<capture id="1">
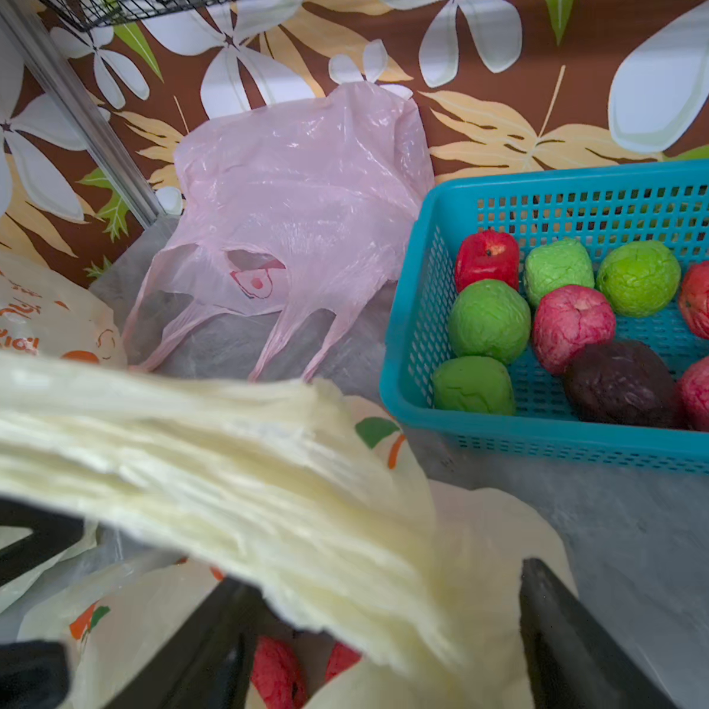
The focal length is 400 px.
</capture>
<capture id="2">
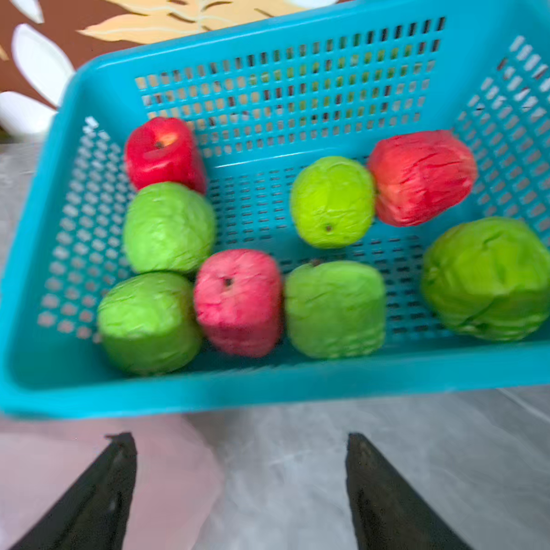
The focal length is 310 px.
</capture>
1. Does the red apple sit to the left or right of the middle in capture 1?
Right
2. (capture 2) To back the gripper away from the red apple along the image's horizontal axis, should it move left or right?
Right
